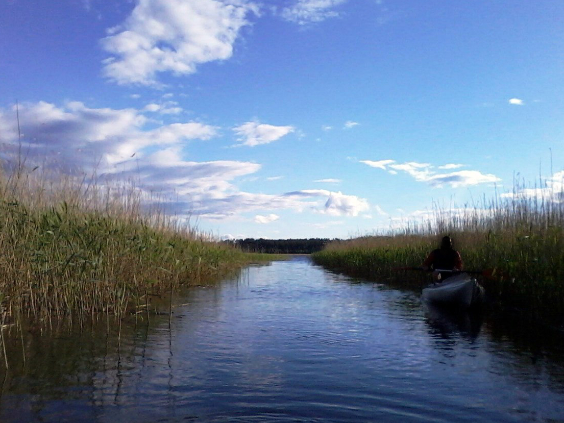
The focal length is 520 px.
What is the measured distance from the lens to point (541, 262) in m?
7.37

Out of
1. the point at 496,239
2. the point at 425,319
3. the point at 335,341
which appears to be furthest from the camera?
the point at 496,239

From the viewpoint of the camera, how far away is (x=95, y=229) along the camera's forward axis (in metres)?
7.39

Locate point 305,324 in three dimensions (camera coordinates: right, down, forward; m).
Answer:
(0.36, 1.68, 7.77)

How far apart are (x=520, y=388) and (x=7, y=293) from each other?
5.63 m

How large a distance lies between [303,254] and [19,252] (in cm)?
6596

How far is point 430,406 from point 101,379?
2.83 meters

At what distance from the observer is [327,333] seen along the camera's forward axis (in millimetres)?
6992

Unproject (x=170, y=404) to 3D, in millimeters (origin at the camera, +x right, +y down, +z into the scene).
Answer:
(-857, 1487, 4042)

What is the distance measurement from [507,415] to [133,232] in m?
6.46

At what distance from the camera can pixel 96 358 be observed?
17.6 feet

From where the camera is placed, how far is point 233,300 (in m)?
10.5

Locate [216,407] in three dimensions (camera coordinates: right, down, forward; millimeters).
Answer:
(-495, 1491, 3972)

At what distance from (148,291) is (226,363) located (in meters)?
5.31

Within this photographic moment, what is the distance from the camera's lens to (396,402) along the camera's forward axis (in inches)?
162

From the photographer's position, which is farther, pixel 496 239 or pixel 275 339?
pixel 496 239

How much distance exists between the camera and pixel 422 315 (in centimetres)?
850

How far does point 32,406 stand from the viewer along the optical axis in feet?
13.0

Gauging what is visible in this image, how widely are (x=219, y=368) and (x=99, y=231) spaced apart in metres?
3.20

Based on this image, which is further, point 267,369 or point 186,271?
point 186,271

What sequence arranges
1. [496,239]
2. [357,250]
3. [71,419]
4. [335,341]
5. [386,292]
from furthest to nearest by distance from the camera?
[357,250]
[386,292]
[496,239]
[335,341]
[71,419]

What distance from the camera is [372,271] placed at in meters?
18.5

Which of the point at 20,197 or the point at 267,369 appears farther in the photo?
the point at 20,197
